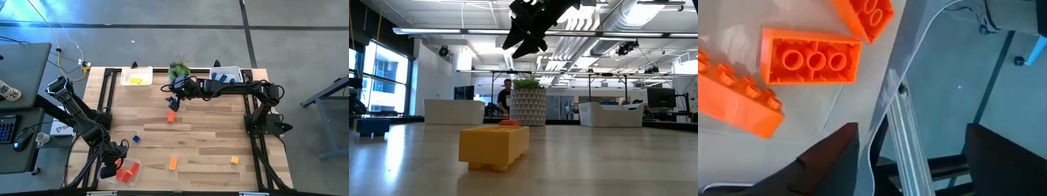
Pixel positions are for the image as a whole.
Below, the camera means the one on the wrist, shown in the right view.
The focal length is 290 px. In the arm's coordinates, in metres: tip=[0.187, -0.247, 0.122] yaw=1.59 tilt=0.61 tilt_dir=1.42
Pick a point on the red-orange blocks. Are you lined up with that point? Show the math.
Red-orange blocks: at (810, 61)
Spot straight below the gripper: (812, 58)
Offset right in the image ≈ -0.001 m
Offset up in the image ≈ -0.002 m
Image right, in the arm's axes = (cos(yaw), sin(yaw)) = (cos(1.59), sin(1.59)) = (-0.019, 1.000)
Image up, in the arm's axes = (-sin(yaw), cos(yaw)) = (-1.000, -0.019)
Move = offset right × image right + offset up × image up = -0.001 × (-0.019, 1.000) + (-0.002) × (-1.000, -0.019) = (0.002, -0.001) m
Goal = tip + move = (0.187, -0.247) + (0.002, -0.001) = (0.189, -0.248) m
Length of the move = √(0.002² + (-0.001)²) = 0.002 m
Lined up (within 0.02 m)? 0.002 < 0.02, so yes
